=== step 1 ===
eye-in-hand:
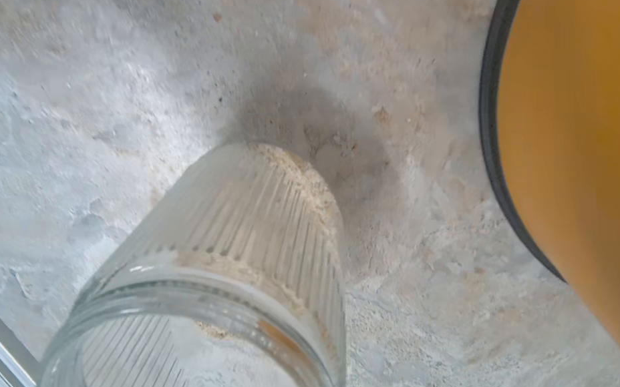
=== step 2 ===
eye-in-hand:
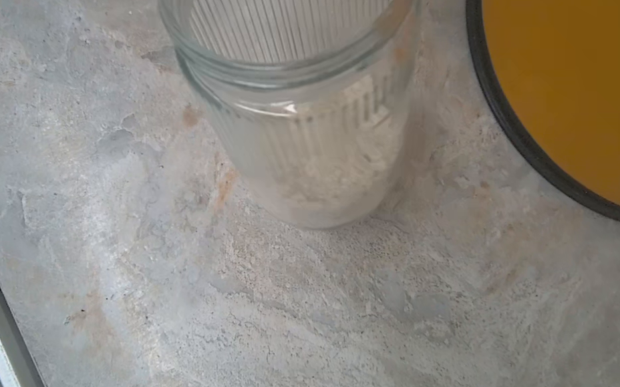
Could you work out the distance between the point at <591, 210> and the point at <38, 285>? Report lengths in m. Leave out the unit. 0.319
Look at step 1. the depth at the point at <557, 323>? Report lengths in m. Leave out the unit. 0.251
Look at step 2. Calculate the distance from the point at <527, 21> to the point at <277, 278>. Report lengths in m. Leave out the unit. 0.179
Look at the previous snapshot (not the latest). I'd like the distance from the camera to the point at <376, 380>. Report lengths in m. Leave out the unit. 0.276
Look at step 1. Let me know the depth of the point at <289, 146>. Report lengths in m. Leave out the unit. 0.226
